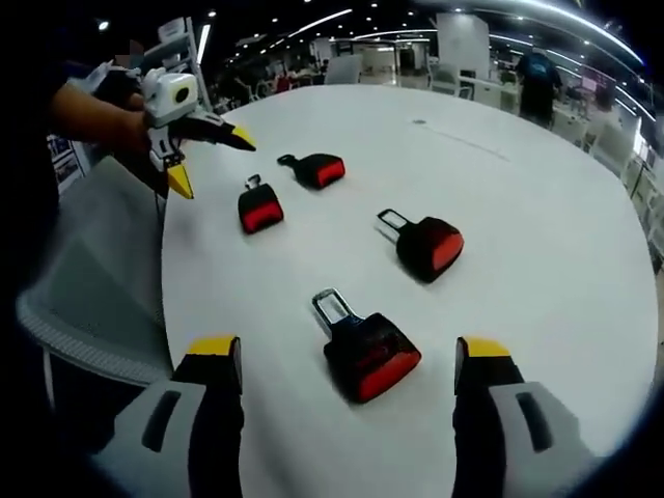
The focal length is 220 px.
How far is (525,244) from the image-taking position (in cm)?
18.2

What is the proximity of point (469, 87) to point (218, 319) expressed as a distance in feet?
10.649

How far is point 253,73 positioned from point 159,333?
17.680 ft

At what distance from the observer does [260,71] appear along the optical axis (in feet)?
11.551

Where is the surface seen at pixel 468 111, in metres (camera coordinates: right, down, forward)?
(0.485, -0.501, 0.598)

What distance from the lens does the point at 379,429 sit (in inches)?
4.07

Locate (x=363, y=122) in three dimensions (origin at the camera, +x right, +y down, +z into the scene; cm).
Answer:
(6.6, -32.0, 50.7)

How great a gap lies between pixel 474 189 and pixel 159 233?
0.553 metres

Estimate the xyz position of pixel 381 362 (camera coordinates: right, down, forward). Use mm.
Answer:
(24, 66, 110)

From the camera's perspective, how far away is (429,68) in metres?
2.141

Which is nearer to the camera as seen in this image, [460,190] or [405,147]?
[460,190]

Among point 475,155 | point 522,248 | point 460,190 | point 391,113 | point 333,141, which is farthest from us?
point 391,113

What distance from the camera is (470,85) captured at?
6.081 ft

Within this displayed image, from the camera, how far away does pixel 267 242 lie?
0.241 m

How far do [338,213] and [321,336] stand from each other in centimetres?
14.8

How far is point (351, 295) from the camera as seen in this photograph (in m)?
0.180

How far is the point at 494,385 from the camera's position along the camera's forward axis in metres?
0.056

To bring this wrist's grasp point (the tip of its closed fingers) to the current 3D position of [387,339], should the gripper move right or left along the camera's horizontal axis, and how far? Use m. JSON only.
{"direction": "right", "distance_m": 0.025}

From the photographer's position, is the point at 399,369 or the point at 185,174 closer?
the point at 399,369

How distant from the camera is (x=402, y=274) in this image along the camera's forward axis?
0.186 meters

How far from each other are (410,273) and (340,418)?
0.132 meters

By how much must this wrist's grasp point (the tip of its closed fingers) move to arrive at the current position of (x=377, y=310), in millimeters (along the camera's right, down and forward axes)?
(27, -11, 41)

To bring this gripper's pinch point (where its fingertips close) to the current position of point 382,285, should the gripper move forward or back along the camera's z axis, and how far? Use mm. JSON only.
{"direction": "forward", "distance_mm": 56}

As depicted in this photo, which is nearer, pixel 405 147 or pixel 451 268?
pixel 451 268

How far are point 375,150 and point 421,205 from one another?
179 millimetres

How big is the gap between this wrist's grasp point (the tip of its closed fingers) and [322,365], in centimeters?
3.3

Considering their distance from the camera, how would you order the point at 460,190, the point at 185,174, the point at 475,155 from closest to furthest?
1. the point at 185,174
2. the point at 460,190
3. the point at 475,155
